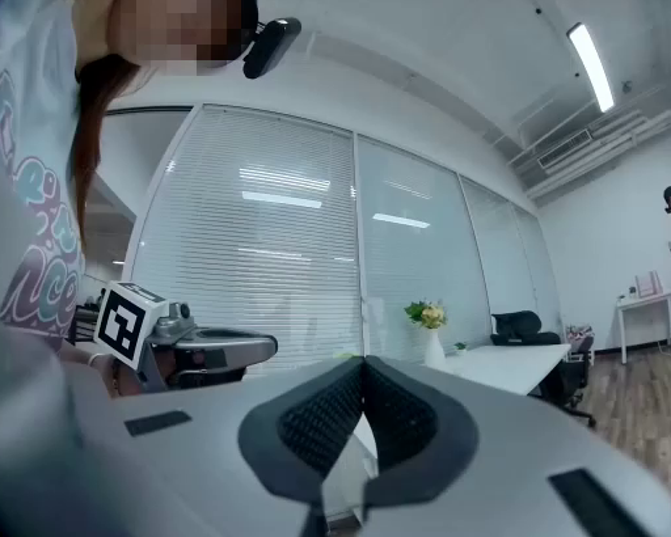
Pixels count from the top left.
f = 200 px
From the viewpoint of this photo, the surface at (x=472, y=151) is 181 centimetres away.
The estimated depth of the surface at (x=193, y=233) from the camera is 82 centimetres.
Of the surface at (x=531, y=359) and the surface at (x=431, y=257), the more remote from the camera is the surface at (x=431, y=257).
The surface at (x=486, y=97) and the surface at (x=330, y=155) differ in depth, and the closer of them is the surface at (x=330, y=155).
